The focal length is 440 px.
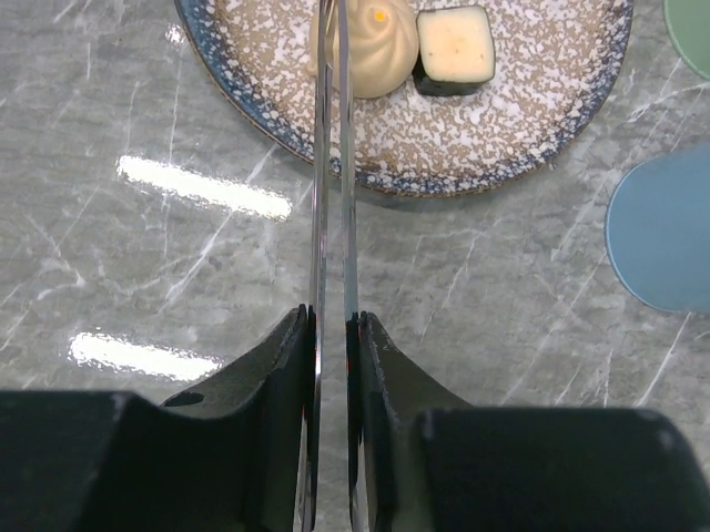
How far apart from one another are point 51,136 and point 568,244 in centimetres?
30.8

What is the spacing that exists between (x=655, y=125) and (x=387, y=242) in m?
0.205

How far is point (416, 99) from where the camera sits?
254mm

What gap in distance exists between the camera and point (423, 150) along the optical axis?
0.828 feet

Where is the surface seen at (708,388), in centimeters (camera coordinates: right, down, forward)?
(24.2, 8.2, 29.3)

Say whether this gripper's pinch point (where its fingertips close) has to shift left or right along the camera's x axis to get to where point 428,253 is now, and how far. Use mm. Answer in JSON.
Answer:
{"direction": "right", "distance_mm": 51}

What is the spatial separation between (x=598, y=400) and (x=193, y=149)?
294 millimetres

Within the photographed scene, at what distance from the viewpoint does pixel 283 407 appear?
9.3cm

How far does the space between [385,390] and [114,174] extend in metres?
0.217

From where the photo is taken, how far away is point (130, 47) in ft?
0.776

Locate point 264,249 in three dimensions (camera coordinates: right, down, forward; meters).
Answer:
(-0.050, -0.011, 0.246)

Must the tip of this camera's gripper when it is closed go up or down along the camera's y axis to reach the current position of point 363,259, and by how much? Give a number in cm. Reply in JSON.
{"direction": "up", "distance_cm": 2.3}

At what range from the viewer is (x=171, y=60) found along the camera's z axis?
0.240m

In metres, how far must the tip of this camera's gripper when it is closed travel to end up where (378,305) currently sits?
0.109

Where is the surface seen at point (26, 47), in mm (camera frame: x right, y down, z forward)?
(-174, -118, 228)

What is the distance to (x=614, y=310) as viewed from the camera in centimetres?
28.3

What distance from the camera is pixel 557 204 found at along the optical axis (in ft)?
0.911

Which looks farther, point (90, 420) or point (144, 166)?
point (144, 166)

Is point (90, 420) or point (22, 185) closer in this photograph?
point (90, 420)

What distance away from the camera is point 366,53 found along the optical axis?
0.709ft

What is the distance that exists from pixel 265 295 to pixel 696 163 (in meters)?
0.245

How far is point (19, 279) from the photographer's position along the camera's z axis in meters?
0.224

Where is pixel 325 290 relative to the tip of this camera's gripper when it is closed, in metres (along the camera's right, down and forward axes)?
(-0.010, -0.005, 0.101)

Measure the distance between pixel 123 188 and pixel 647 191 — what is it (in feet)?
0.993
